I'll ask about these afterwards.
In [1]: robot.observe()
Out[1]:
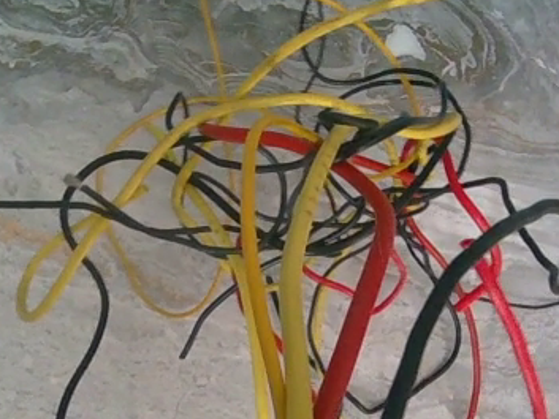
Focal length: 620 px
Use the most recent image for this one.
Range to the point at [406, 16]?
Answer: 31.7 centimeters
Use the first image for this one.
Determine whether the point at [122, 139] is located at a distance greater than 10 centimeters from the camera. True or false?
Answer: true
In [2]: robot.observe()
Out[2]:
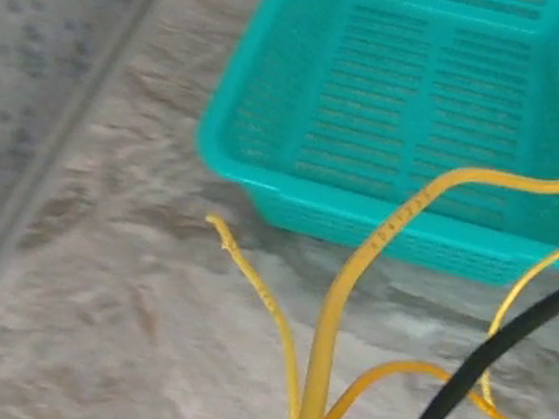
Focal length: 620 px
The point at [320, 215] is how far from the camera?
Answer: 41.3 centimeters
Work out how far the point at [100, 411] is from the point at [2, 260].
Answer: 14.3 centimeters
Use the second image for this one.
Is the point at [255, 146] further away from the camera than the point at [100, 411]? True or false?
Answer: true
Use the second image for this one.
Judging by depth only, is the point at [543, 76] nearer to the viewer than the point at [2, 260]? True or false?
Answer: false
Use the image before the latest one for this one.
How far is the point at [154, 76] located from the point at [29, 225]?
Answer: 8.6 centimeters
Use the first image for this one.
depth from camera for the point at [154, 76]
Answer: 28.5 centimeters
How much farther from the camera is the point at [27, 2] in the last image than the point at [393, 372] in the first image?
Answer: 22.7 centimeters
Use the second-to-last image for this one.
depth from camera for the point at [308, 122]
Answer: 29.7 centimeters
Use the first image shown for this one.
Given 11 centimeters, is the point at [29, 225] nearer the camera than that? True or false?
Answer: false
